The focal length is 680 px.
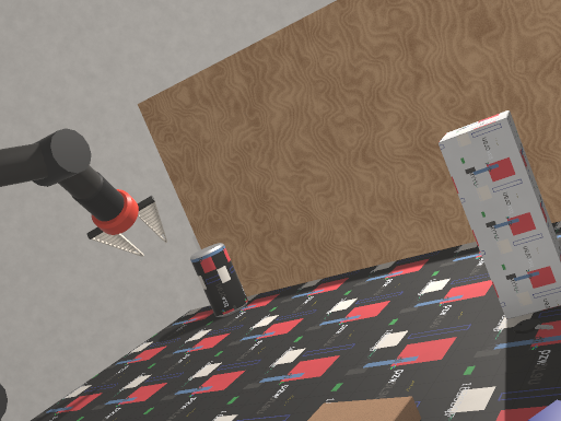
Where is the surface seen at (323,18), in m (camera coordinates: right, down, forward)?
(0.074, -0.332, 1.170)

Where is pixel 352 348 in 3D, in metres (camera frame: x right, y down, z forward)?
(0.086, 0.164, 0.811)

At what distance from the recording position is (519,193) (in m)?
0.664

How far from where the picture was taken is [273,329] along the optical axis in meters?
1.026

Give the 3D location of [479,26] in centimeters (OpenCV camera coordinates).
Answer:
(30.7, -28.3, 103.4)

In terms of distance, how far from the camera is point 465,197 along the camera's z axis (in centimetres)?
68.5

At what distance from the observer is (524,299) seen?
2.264 feet

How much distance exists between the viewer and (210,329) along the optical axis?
46.77 inches

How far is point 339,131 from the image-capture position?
1.224 meters

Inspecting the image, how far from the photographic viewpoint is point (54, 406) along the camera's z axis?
44.37 inches

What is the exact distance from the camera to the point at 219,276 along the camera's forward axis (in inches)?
48.13

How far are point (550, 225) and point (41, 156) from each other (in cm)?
60.2

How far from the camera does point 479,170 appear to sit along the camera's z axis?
2.207ft
